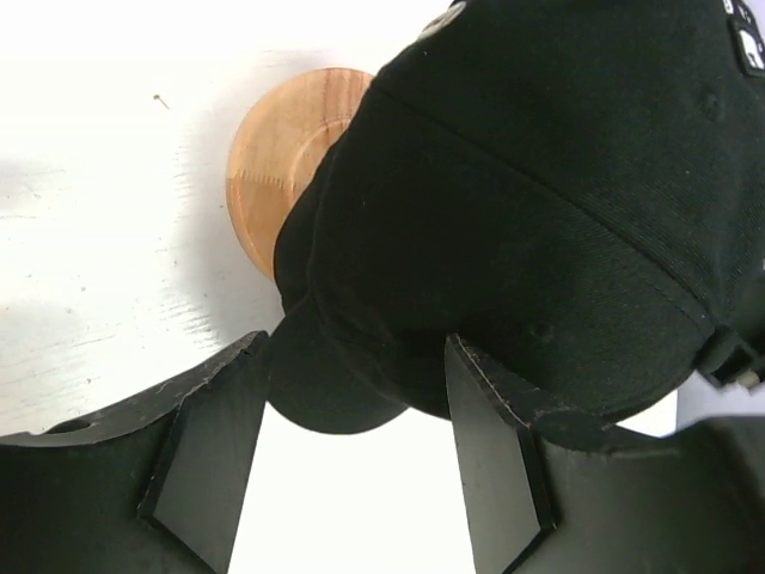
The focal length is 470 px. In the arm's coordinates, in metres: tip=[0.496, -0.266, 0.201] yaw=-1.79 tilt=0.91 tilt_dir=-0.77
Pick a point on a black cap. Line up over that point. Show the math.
Black cap: pixel (540, 185)
Where the gripper would land: (209, 283)
Error right in the image ≈ 0.037 m
Error up in the image ≈ 0.048 m
Image right, in the arm's axes = (cos(yaw), sin(yaw)) = (cos(-1.79), sin(-1.79)) = (-0.217, -0.976)
Image up, in the arm's axes = (-sin(yaw), cos(yaw)) = (0.976, -0.217)
Move = error right × image right + error up × image up = 0.037 × (-0.217, -0.976) + 0.048 × (0.976, -0.217) = (0.039, -0.047) m
Goal = tip + move = (0.496, -0.266) + (0.039, -0.047) = (0.535, -0.313) m
Distance to move = √(0.039² + (-0.047)²) = 0.061 m
Already lined up (within 0.02 m)? 0.061 ≥ 0.02, so no
